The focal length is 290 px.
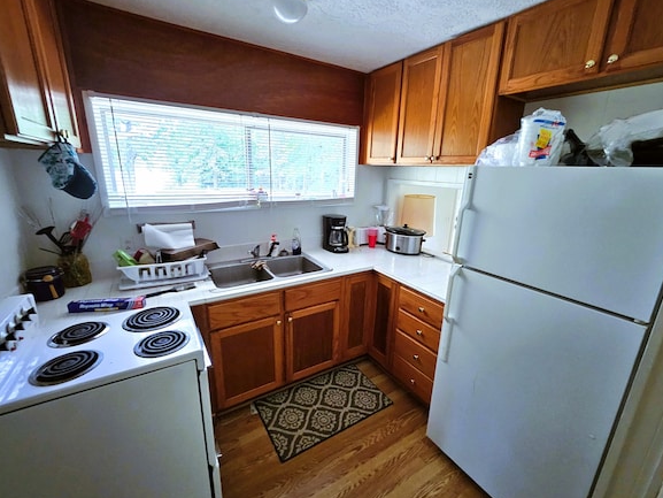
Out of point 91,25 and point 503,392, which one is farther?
point 91,25

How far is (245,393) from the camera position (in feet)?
5.87

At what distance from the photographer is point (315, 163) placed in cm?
232

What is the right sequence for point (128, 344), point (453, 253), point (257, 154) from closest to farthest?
1. point (128, 344)
2. point (453, 253)
3. point (257, 154)

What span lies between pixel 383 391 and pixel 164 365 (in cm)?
149

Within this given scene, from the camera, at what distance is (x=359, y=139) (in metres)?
2.43

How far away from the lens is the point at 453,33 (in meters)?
1.61

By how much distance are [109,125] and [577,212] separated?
2201 mm

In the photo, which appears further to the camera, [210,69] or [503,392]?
[210,69]

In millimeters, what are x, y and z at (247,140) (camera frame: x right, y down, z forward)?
(-567, -732, 2006)

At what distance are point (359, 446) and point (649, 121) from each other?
1898 millimetres

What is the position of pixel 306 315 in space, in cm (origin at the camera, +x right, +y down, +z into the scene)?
(-16, 44, 189)

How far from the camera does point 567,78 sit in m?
1.24

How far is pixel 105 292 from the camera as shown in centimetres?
155

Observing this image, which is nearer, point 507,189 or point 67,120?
point 507,189

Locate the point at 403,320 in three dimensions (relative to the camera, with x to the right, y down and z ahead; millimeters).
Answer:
(478, 470, 1874)

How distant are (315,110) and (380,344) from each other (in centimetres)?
181

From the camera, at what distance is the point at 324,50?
1901 mm

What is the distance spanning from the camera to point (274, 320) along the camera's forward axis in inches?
69.5

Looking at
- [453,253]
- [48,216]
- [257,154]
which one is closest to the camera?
[453,253]

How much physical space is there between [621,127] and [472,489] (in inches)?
66.9

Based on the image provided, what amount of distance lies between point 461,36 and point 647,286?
154cm

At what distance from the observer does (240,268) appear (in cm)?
207
